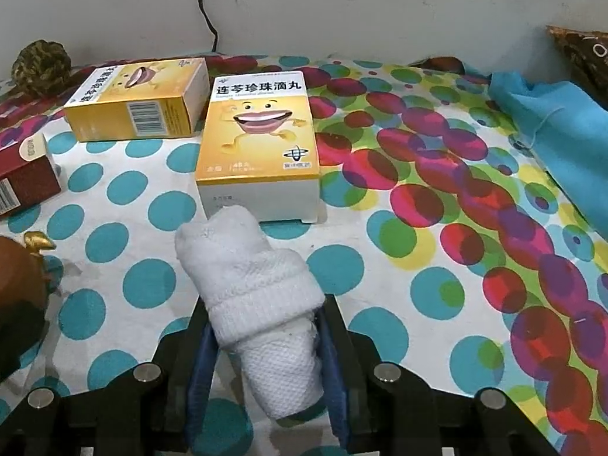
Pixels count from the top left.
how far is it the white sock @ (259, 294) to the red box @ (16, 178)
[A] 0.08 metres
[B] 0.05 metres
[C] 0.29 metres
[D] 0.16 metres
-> [D] 0.16 metres
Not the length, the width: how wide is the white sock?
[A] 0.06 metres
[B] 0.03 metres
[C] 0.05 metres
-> [B] 0.03 metres
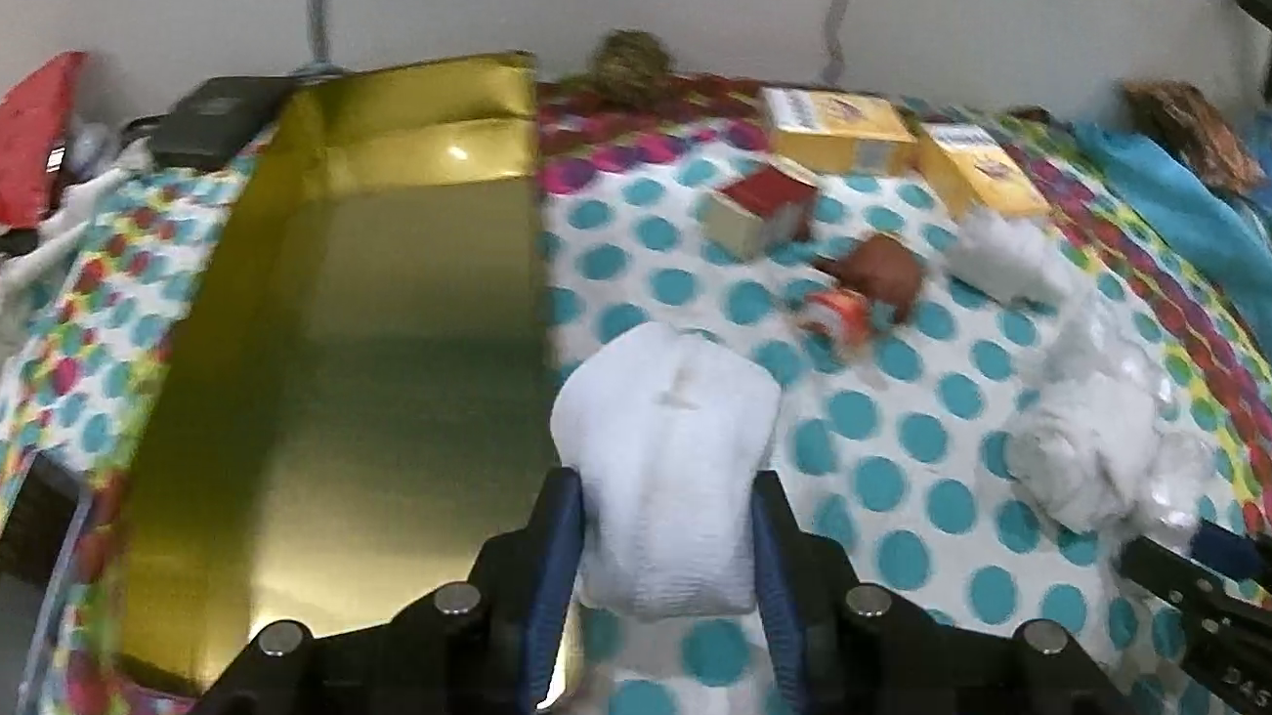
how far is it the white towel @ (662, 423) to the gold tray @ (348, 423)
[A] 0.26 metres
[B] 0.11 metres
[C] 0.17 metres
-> [C] 0.17 metres
